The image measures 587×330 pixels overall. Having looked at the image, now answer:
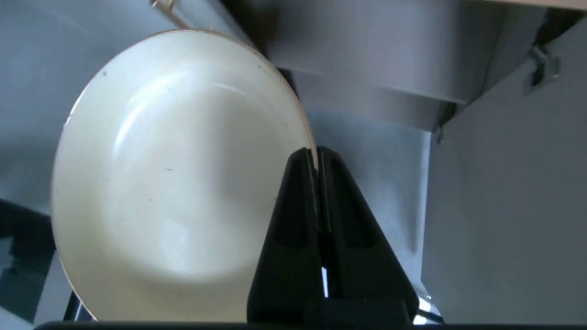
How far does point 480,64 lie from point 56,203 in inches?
21.43

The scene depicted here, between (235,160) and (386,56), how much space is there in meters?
0.428

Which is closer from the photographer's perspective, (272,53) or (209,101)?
(209,101)

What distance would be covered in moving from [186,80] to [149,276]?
10.6 cm

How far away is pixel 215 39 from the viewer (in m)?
0.134

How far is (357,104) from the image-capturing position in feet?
2.526

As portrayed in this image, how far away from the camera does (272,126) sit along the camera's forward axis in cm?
14.7

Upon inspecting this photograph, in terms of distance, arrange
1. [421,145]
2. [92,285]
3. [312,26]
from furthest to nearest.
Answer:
1. [421,145]
2. [312,26]
3. [92,285]

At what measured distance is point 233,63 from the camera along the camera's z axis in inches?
5.58

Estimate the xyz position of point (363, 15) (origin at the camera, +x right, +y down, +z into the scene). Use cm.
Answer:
(12.1, -25.5, 51.0)

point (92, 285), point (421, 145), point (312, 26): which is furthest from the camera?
point (421, 145)

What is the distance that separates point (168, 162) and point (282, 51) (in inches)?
17.26

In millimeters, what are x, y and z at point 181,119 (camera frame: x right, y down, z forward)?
(-61, -24, 163)

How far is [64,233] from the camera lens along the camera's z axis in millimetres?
147

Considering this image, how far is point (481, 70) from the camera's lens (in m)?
0.463

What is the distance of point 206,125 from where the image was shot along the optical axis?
160 mm

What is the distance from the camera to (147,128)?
166mm

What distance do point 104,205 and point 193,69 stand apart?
0.294ft

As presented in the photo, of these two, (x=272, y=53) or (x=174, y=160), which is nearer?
(x=174, y=160)

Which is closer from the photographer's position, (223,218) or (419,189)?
(223,218)

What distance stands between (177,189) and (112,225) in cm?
4.1

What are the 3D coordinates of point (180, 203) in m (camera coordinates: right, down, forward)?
(-0.062, 0.022, 0.165)

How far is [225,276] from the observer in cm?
15.7
